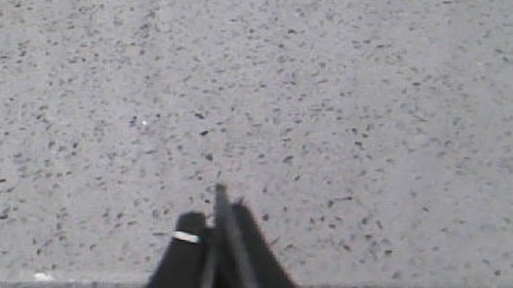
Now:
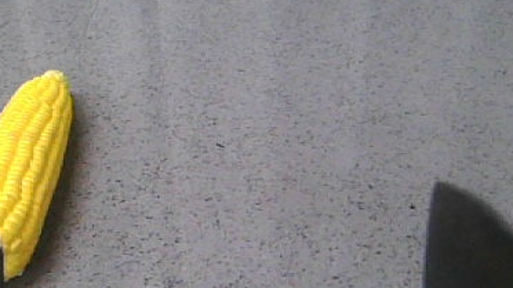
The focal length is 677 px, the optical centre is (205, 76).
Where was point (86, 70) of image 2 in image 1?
out of view
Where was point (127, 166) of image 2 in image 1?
out of view
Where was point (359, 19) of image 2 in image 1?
out of view
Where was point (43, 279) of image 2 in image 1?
out of view
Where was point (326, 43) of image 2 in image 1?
out of view
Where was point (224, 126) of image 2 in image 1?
out of view
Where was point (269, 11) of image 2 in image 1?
out of view
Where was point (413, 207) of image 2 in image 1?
out of view
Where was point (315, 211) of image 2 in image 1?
out of view
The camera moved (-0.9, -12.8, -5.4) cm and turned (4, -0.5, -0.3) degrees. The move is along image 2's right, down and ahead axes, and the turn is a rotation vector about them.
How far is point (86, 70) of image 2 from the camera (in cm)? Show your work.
Match in image 1: out of view, so can't triangulate
Depth ≈ 53.4 cm
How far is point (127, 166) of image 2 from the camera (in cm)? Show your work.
Match in image 1: out of view, so can't triangulate
Depth ≈ 43.2 cm
